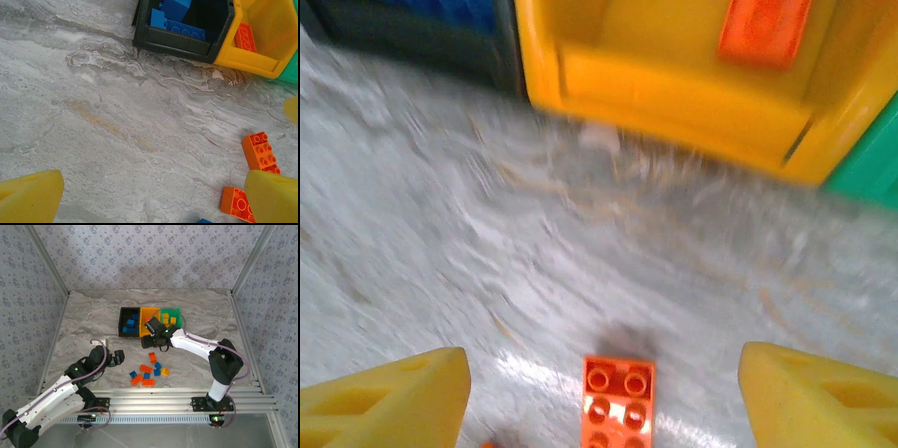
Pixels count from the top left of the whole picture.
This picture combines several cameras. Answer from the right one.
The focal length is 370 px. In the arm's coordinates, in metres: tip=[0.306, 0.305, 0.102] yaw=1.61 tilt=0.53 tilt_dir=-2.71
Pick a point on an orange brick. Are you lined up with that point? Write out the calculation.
Orange brick: at (618, 399)
Spot straight below the gripper: (643, 304)
Offset right in the picture ~ -0.010 m
Offset up in the picture ~ -0.039 m
Picture right, in the arm's axes = (cos(yaw), sin(yaw)) = (cos(1.61), sin(1.61)) = (-0.039, 0.999)
Picture up, in the arm's axes = (-sin(yaw), cos(yaw)) = (-0.999, -0.039)
Move = offset right * picture right + offset up * picture up = -0.010 * (-0.039, 0.999) + (-0.039) * (-0.999, -0.039) = (0.039, -0.008) m
Goal = tip + move = (0.306, 0.305) + (0.039, -0.008) = (0.345, 0.297) m
Length of the move = sqrt(0.039**2 + (-0.008)**2) = 0.040 m
Lined up (within 0.02 m)? 0.040 >= 0.02, so no
